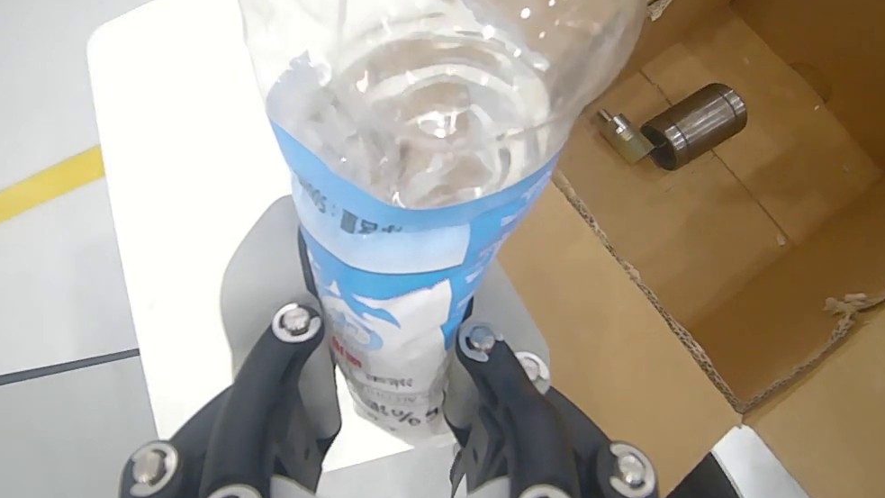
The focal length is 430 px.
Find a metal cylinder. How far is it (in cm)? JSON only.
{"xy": [694, 124], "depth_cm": 36.1}
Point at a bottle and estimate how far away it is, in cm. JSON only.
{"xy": [430, 128], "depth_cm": 7.5}
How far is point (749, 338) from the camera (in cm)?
30.2
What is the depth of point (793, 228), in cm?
38.5
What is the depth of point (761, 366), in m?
0.262
